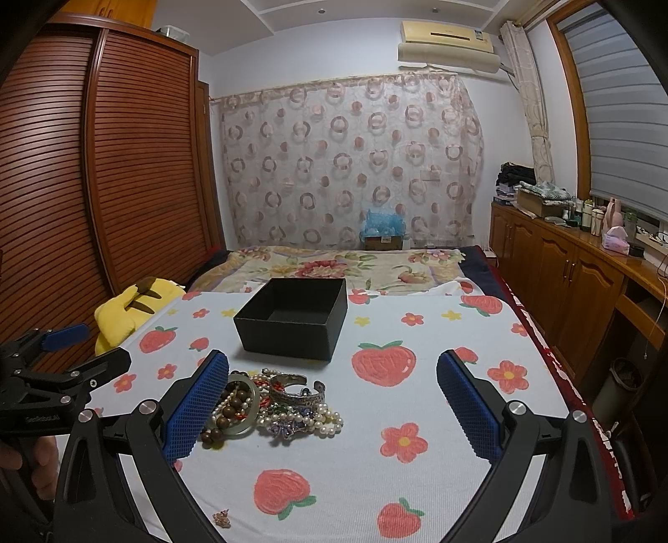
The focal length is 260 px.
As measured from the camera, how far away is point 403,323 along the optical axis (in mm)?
370

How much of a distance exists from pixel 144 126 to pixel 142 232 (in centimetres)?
49.9

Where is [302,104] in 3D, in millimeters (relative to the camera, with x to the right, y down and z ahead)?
(-260, -1513, 1800)

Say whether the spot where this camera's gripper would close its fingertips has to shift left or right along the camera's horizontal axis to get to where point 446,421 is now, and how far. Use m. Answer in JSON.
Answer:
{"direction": "right", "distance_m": 0.111}

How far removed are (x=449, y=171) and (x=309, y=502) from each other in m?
2.225

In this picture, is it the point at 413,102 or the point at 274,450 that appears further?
the point at 413,102

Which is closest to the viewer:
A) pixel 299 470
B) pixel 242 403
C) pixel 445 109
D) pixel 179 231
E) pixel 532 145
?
pixel 299 470

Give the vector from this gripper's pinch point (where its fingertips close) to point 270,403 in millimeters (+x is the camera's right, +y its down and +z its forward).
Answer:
(-64, 85, 103)

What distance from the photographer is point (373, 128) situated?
1.820 meters

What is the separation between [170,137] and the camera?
950 millimetres

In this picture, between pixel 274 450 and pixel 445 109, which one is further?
pixel 445 109

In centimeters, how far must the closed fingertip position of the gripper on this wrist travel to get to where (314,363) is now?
19.6

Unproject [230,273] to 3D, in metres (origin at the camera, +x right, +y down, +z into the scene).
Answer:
(-0.521, -0.042, 1.240)

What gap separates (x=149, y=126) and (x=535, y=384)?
58.29 inches

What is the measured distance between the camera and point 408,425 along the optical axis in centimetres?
21.4

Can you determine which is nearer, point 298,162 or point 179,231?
point 179,231

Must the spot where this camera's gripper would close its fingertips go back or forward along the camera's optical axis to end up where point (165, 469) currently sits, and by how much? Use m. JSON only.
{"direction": "back", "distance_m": 0.089}

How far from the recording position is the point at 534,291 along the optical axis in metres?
1.275

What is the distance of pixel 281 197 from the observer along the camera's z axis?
7.140 ft

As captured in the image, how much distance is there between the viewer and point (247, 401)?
24.1 cm

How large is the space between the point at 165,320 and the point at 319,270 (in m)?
0.957

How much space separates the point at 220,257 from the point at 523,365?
4.825 feet

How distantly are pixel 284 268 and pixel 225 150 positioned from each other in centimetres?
153.3

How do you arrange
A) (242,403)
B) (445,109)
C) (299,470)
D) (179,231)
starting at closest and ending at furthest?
1. (299,470)
2. (242,403)
3. (179,231)
4. (445,109)

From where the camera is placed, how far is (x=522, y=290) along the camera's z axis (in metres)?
1.431

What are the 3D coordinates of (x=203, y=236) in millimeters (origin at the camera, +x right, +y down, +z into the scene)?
(-743, -264, 1335)

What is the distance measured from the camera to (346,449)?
199mm
